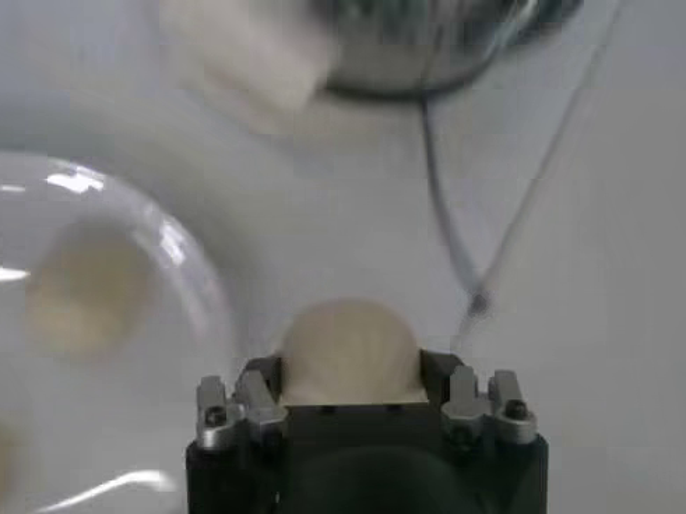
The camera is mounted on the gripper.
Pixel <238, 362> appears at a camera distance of 0.404 m.
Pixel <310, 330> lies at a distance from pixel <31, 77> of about 0.311 m.
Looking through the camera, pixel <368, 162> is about 0.467 m away.
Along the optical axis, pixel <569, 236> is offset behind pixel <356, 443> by 0.421 m.
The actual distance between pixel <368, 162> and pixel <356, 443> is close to 0.354 m.
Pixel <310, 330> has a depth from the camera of 0.229 m.
